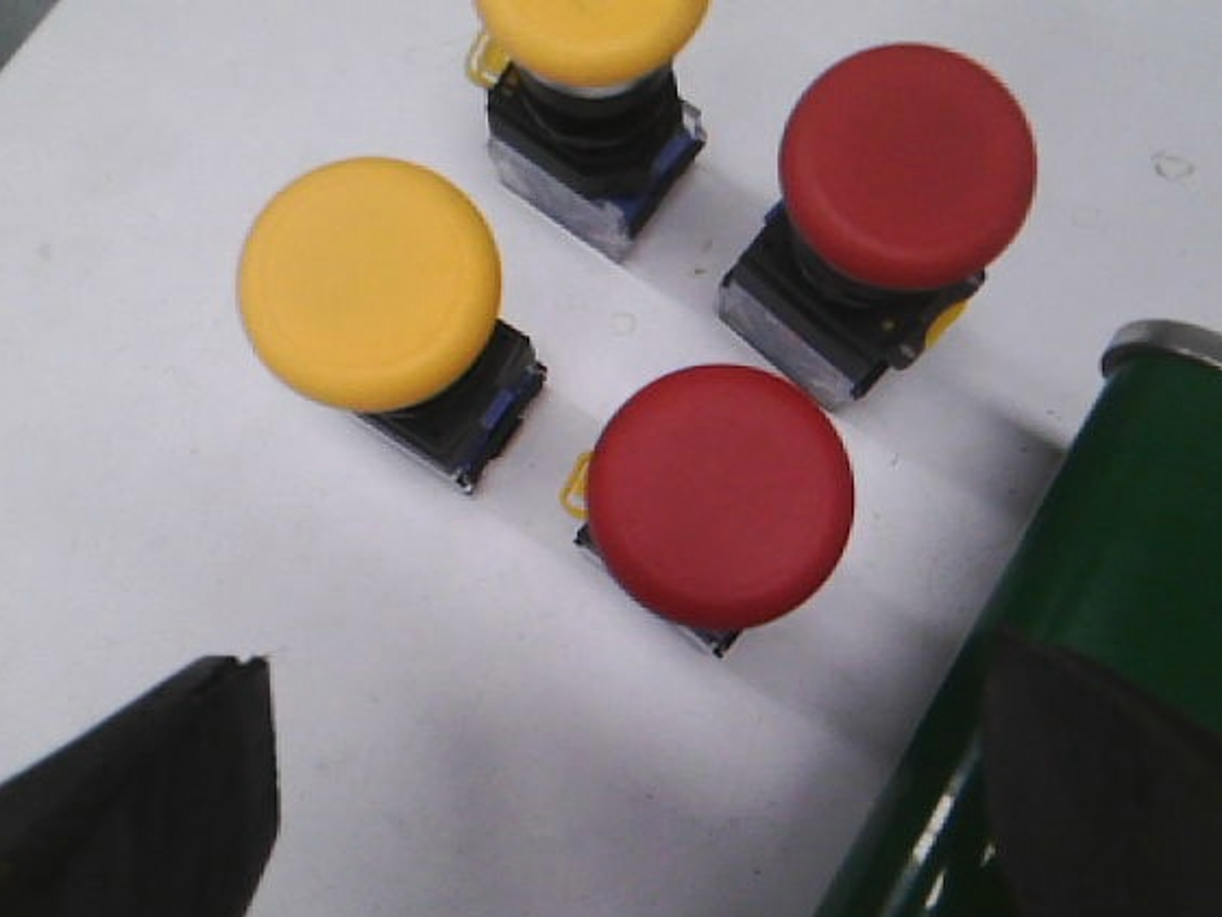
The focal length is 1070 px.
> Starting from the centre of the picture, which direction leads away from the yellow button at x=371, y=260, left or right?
right
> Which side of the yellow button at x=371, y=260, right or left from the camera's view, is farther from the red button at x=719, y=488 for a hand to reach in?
left
